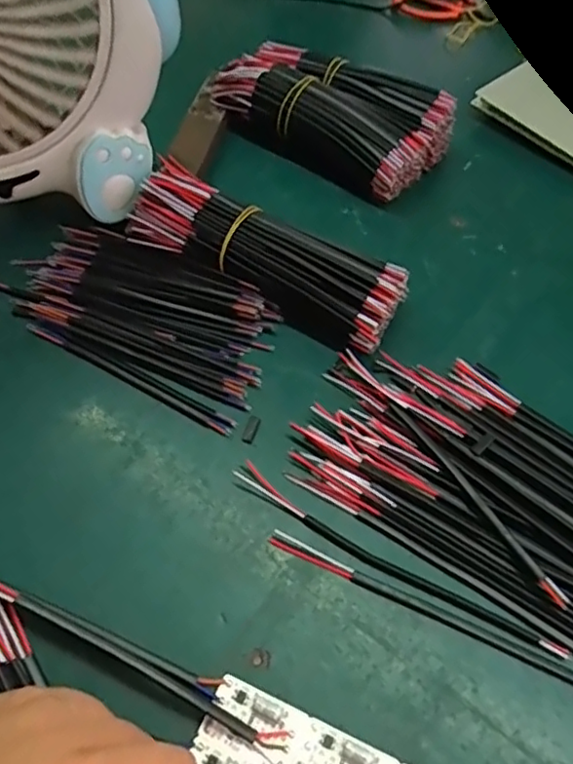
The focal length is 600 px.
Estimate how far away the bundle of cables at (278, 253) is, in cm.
37.6
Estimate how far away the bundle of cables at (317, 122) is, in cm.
46.7
